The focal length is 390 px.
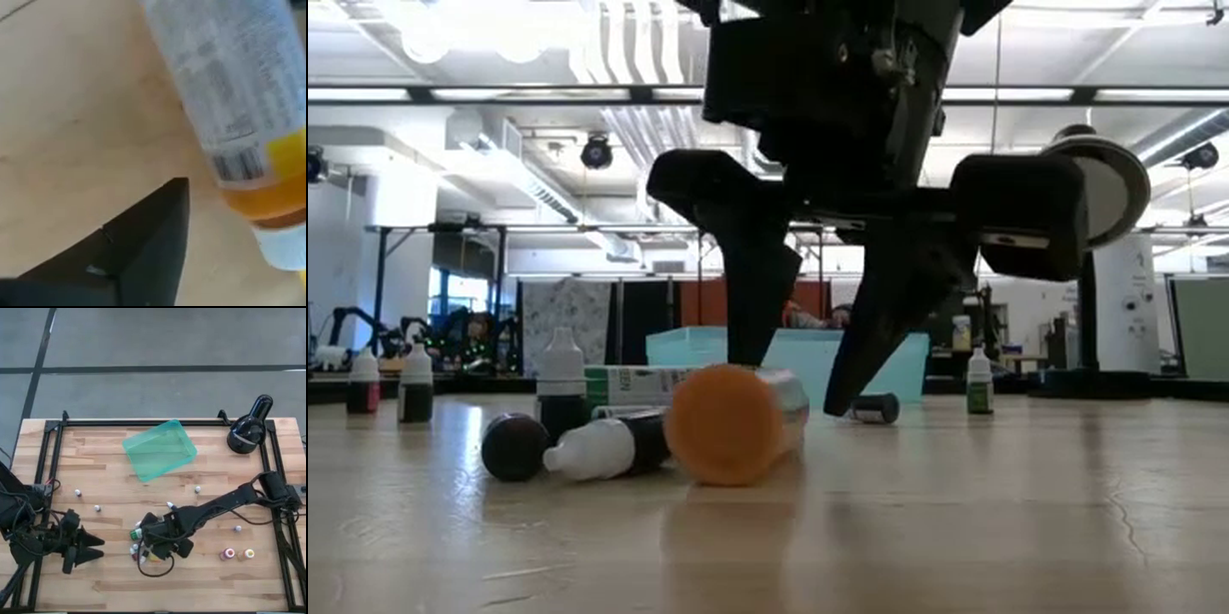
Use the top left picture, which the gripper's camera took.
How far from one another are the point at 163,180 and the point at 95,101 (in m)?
0.03

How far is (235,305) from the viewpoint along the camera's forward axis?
136 millimetres

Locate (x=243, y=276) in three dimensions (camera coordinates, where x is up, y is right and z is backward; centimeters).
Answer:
(-4.3, 3.1, -13.3)

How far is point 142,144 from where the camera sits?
4.85 inches

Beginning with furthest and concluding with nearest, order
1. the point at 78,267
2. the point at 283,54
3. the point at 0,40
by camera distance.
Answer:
1. the point at 0,40
2. the point at 283,54
3. the point at 78,267

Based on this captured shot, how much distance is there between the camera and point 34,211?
0.13m

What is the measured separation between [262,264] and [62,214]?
0.220 ft

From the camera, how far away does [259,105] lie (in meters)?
0.09

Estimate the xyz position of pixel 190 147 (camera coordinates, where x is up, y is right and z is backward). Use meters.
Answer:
(0.002, 0.012, -0.124)

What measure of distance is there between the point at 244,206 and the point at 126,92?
49mm

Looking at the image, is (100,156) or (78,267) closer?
(78,267)

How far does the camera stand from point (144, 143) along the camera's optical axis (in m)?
0.12

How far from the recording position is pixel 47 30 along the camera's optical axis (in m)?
0.12

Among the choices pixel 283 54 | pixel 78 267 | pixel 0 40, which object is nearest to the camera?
pixel 78 267

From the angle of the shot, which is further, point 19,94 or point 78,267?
point 19,94

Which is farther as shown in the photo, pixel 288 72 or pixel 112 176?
pixel 112 176

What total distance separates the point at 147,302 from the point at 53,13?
0.08 m

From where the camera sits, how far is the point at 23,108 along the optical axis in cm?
12.0

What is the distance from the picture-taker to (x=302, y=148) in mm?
89

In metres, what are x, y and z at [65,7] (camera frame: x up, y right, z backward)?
(0.041, -0.024, -0.115)

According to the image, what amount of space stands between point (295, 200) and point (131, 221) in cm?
4.1

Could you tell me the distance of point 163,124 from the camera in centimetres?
12.2

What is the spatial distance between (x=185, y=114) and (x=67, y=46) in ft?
0.13
